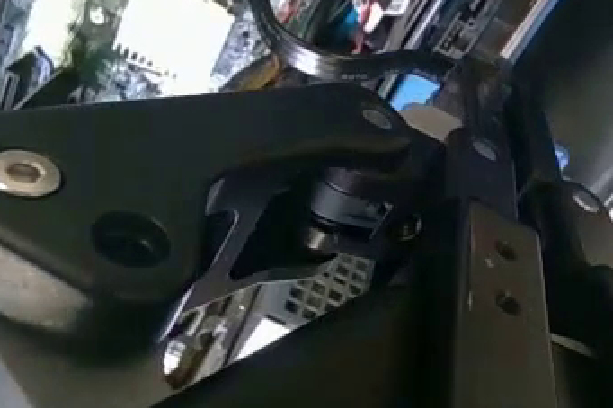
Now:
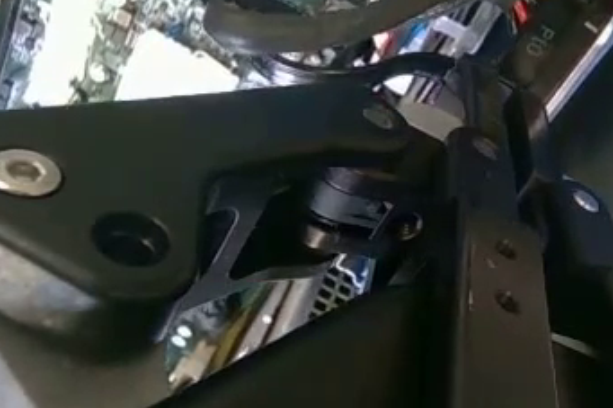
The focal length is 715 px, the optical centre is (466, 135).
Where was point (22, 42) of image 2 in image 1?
out of view
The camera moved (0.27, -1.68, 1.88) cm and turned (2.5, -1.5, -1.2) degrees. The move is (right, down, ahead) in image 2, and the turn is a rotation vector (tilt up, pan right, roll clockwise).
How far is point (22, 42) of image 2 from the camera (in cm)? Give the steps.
Match in image 1: out of view, so can't triangulate
Estimated depth ≈ 31.4 cm
